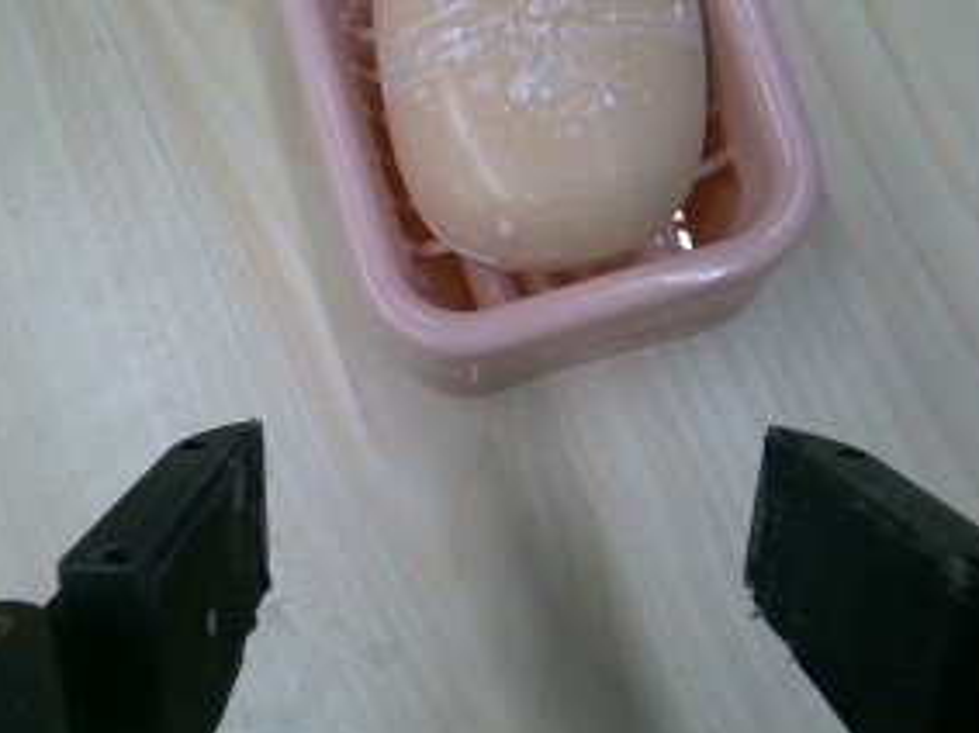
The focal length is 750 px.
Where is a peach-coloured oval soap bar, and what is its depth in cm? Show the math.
Position in the image: (544, 91)
Endpoints: (392, 136), (700, 136)
Apparent span = 700 − 392 = 308 px
Real span ≈ 5.4 cm
Depth = focal length × real span / apparent span = 750 × 5.4 / 308 = 13.1 cm
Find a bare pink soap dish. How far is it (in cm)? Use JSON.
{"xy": [489, 326], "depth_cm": 13.3}
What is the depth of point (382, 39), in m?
0.137
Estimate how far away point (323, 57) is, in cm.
14.2
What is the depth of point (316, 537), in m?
0.163
